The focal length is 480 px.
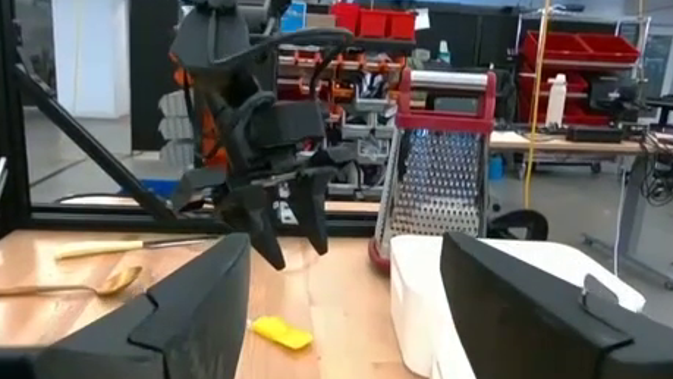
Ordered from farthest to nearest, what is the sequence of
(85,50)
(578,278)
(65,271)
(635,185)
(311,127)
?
(85,50)
(635,185)
(65,271)
(578,278)
(311,127)

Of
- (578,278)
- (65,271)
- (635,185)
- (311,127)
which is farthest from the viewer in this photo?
(635,185)

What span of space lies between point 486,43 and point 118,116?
3.89 metres

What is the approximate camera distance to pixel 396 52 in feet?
7.50

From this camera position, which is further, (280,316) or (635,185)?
(635,185)

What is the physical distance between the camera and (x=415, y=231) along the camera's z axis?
616 mm

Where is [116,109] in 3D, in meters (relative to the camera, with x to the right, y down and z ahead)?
(-2.417, -0.877, 5.009)

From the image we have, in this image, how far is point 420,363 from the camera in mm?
426

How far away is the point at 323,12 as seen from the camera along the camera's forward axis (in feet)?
7.45

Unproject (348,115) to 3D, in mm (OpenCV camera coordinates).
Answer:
(54, -368, 2362)

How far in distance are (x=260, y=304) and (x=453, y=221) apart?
260 mm

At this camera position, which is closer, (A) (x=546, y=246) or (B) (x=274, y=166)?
(B) (x=274, y=166)

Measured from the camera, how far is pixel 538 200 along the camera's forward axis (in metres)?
4.08

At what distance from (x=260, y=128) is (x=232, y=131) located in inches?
1.04

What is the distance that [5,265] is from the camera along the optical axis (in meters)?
0.55

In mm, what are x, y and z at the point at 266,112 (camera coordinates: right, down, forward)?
(-63, -68, 415)

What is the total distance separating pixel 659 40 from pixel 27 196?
5.98 m

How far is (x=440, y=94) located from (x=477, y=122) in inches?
2.25

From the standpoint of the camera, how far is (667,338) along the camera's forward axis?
65mm

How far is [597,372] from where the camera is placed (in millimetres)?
63

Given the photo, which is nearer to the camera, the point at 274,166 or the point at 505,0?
the point at 274,166

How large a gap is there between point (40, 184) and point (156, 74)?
1180 millimetres

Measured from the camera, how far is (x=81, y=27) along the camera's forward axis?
4.81 meters
